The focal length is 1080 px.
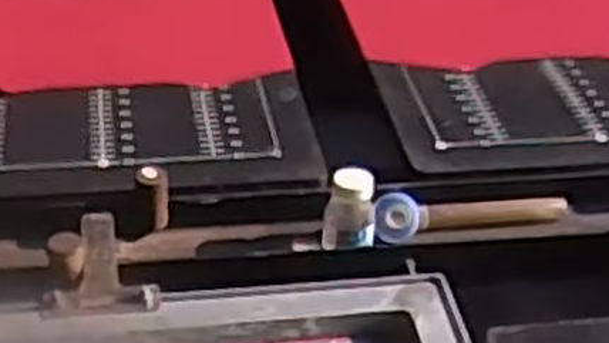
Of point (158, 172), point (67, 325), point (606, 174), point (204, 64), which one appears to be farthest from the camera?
point (204, 64)

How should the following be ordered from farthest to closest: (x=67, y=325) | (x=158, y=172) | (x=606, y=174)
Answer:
1. (x=606, y=174)
2. (x=158, y=172)
3. (x=67, y=325)

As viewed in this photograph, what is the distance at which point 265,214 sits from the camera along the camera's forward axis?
87.5 cm

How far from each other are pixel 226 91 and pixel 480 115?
0.244 metres

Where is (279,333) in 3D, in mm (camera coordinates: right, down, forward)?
(-18, 117, 780)

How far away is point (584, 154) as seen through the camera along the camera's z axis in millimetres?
982

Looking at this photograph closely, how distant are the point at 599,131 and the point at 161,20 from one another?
0.467m

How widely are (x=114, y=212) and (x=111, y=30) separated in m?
0.340

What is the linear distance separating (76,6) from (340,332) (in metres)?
0.562

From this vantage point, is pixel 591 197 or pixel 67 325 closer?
pixel 67 325

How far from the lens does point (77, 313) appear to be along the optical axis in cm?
76.8

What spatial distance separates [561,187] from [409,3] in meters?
0.359

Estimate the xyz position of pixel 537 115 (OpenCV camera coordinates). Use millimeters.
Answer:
(220, -53, 1033)

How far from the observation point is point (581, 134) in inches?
40.30

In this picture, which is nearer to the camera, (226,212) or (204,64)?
(226,212)

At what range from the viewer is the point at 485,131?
1017mm

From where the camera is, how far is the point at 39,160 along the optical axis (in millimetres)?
958

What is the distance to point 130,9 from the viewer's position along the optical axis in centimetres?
117.4

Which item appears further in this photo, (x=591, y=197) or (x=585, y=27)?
(x=585, y=27)

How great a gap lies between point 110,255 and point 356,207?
194 mm

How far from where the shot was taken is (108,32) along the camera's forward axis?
1.134 metres

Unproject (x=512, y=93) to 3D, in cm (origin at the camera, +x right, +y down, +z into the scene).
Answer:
(20.3, -7.6, 106.1)

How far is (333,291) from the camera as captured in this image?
0.797m
